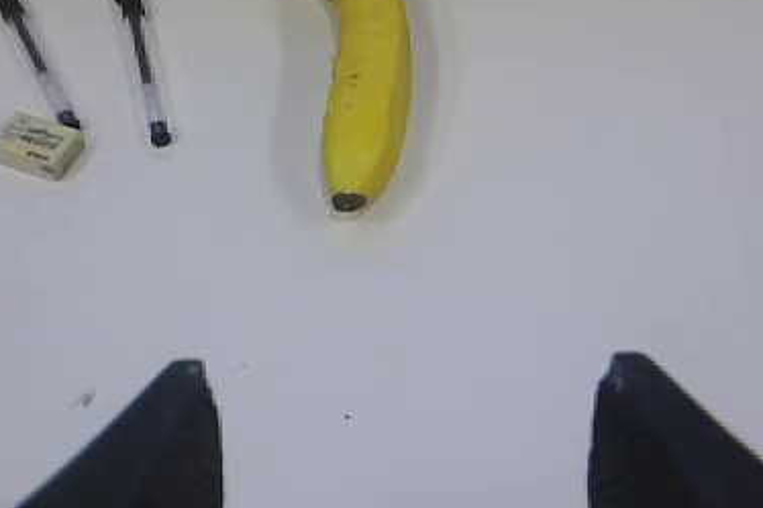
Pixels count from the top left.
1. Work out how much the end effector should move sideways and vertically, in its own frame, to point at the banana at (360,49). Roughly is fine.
1 cm left, 5 cm down
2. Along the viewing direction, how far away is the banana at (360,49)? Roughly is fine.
around 42 cm
